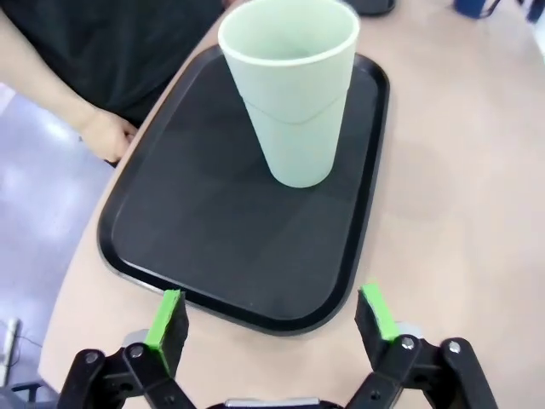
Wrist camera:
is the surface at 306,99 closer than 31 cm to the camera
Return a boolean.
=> True
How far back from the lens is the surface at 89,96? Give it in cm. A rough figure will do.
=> 42 cm
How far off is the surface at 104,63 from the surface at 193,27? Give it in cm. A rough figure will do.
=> 16 cm
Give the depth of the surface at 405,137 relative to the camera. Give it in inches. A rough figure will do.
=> 12 in
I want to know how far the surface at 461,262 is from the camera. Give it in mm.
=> 249 mm
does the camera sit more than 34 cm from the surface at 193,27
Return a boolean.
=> True
